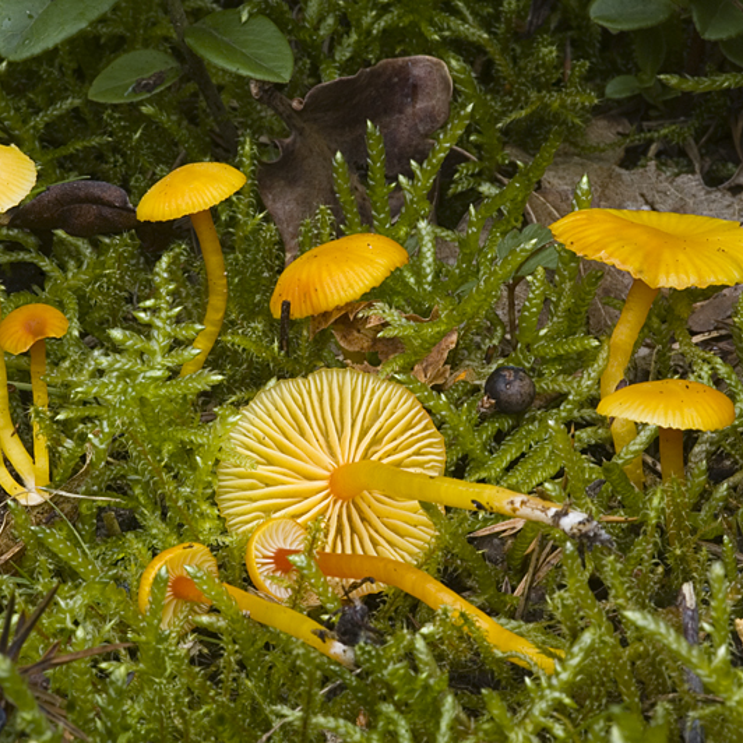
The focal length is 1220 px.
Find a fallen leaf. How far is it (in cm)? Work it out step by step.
Pixel: (344, 131)
Edges: (261, 199), (446, 66)
Size in the image = √((446 - 261)² + (199 - 66)²) = 228 px
True size ≈ 3.9 cm
Depth = focal length × true size / size in the image = 1220 × 3.9 / 228 = 20.9 cm
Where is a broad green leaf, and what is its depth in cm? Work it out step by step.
Pixel: (242, 45)
Edges: (187, 27), (293, 63)
Size in the image = √((293 - 187)² + (63 - 27)²) = 112 px
True size ≈ 1.8 cm
Depth = focal length × true size / size in the image = 1220 × 1.8 / 112 = 19.6 cm
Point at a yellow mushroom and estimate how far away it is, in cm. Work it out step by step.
Pixel: (358, 467)
Edges: (229, 439), (606, 534)
Size in the image = √((606 - 229)² + (534 - 439)²) = 389 px
True size ≈ 5.5 cm
Depth = focal length × true size / size in the image = 1220 × 5.5 / 389 = 17.2 cm
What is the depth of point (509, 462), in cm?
17.6
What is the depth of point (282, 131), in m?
0.218
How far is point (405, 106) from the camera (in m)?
0.209
